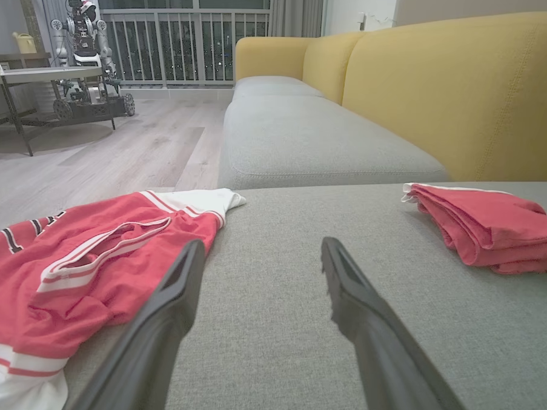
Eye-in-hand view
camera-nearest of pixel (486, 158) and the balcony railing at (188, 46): Pixel (486, 158).
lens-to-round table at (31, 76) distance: 168 centimetres.
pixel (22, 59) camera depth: 227 centimetres.
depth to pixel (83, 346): 22 centimetres.
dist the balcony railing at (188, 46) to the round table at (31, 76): 234 centimetres.
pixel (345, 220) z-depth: 39 centimetres.
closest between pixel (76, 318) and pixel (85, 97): Pixel (76, 318).
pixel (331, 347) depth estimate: 23 centimetres.
